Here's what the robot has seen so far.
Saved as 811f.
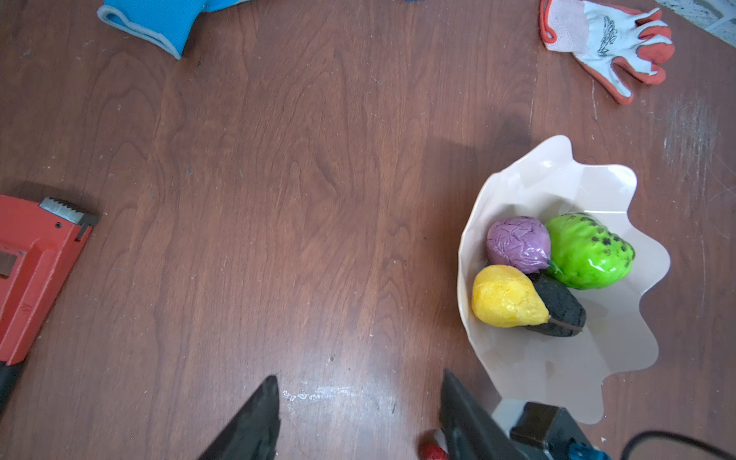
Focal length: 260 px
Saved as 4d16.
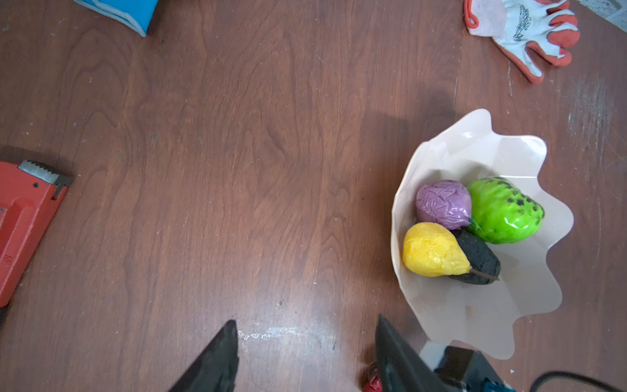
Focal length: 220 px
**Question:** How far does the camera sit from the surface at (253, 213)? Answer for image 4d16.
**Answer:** 24.6 centimeters.

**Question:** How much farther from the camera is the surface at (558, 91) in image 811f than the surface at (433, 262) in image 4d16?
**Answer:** 13.0 centimeters.

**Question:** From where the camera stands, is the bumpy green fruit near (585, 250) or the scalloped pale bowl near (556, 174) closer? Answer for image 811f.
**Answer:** The bumpy green fruit.

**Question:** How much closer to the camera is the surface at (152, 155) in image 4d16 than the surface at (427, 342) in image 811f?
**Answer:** 5.3 centimeters.

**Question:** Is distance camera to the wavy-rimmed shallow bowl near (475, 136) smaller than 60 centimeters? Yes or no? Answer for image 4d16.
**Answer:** Yes.

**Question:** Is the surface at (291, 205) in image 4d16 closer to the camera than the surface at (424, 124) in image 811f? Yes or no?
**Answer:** Yes.

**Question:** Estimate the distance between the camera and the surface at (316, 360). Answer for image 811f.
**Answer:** 25.0 centimeters.

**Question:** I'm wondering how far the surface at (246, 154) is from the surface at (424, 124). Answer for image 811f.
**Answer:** 19.3 centimeters.

